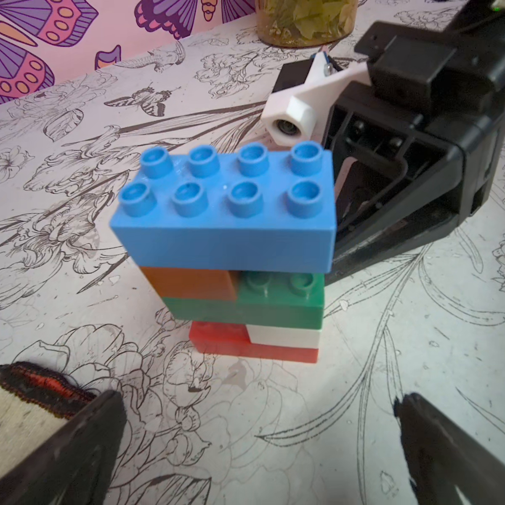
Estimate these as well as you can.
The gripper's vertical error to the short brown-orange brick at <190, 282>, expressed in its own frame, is 33 mm up.
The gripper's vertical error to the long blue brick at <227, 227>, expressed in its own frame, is 59 mm up.
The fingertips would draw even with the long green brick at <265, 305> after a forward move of 23 mm.
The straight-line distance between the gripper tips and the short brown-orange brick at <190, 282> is 47 mm.
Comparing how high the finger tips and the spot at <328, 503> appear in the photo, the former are higher.
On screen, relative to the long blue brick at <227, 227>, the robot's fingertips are lower.
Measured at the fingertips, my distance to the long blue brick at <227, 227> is 60 mm.
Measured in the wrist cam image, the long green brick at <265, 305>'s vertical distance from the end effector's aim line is 22 mm up.
